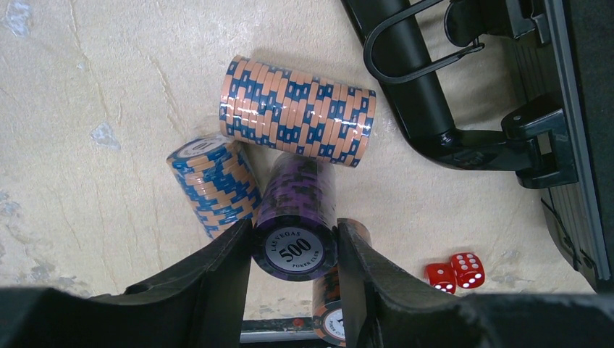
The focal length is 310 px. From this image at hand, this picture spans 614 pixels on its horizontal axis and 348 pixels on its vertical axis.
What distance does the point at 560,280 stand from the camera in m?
0.227

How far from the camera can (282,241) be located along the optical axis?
13.7cm

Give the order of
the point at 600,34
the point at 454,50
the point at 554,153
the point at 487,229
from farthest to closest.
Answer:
the point at 487,229 → the point at 454,50 → the point at 554,153 → the point at 600,34

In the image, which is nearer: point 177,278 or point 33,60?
point 177,278

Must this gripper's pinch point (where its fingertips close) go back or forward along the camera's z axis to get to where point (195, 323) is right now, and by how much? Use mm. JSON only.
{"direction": "back", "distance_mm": 77}

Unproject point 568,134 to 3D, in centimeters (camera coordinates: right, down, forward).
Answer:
(10.2, -1.6, 12.2)

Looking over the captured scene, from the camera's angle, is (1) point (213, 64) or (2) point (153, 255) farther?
(2) point (153, 255)

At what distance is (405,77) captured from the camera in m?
0.139

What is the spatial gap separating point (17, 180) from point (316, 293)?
218 millimetres

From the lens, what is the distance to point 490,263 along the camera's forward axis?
22.3 cm

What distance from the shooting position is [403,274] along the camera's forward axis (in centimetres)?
8.6

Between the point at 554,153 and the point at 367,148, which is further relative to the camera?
the point at 367,148

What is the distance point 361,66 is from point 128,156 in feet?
0.505

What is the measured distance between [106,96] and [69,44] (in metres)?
0.030

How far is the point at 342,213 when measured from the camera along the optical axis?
0.209 meters

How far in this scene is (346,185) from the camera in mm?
199

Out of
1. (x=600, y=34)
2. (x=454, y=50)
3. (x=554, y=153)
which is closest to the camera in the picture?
(x=600, y=34)

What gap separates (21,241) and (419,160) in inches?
11.90

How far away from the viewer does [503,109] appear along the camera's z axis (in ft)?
0.553

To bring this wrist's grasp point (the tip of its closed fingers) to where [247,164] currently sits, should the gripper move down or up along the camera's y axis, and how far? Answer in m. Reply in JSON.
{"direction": "up", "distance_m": 0.031}

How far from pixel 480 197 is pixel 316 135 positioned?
12.3cm

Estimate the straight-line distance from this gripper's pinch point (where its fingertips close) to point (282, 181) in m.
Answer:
0.024

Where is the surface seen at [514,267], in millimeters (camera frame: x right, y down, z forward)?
(147, 66, 223)

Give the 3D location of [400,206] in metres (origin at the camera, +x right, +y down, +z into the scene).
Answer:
(0.059, 0.020, 0.204)

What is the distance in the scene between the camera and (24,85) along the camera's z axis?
0.588 feet

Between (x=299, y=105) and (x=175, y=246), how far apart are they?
0.161 meters

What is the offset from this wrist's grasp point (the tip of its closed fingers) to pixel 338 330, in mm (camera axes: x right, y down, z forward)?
(22, 58, 18)
